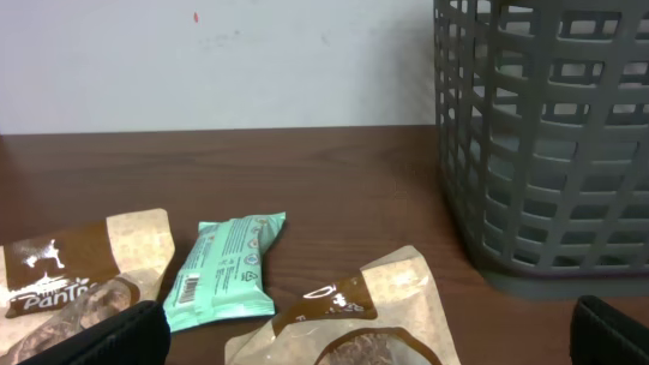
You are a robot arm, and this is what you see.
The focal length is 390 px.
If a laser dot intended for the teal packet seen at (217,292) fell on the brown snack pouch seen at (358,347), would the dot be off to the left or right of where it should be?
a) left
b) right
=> b
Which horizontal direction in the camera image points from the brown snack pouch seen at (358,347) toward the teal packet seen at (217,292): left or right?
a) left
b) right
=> a
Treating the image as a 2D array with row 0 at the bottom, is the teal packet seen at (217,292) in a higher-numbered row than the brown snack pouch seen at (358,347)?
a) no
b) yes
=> b
